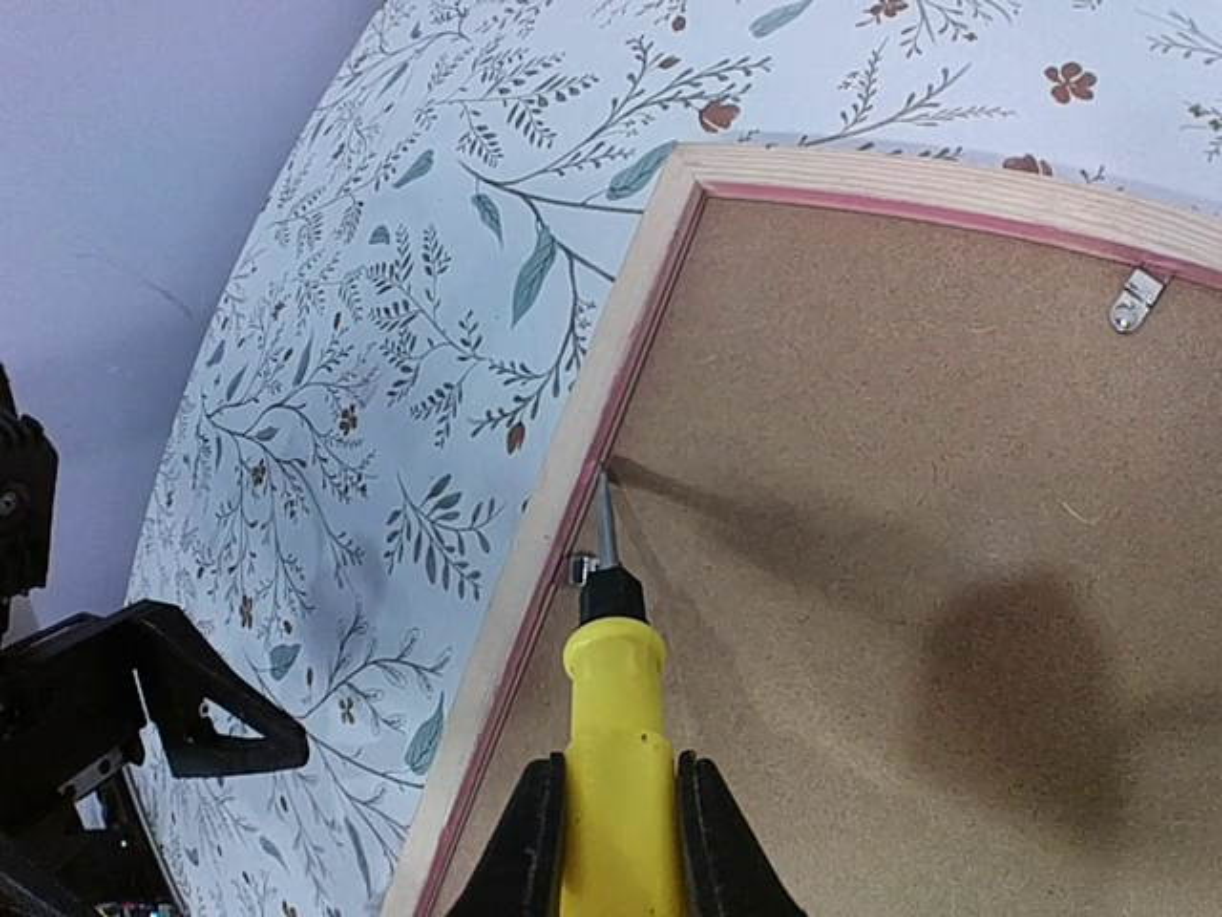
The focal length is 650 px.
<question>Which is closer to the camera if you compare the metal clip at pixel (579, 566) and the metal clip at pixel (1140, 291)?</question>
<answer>metal clip at pixel (1140, 291)</answer>
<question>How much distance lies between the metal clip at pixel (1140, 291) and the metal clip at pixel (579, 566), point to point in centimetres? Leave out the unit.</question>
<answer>15.6</answer>
